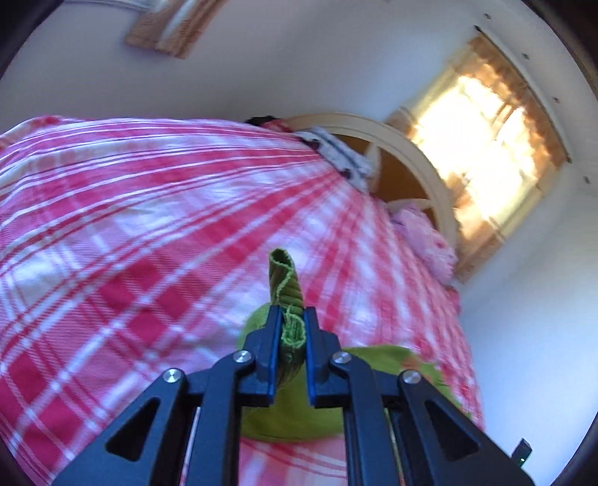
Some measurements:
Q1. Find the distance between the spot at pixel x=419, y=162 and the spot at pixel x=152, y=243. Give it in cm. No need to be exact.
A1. About 178 cm.

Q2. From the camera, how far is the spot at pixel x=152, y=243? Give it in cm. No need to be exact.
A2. About 20 cm.

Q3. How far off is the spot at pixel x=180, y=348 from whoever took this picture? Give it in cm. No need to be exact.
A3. About 16 cm.

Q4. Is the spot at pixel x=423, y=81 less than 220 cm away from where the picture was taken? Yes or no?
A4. Yes.

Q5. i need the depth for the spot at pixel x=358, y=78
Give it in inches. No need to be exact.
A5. About 53 in.

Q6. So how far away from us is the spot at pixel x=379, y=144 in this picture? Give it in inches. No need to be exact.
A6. About 58 in.

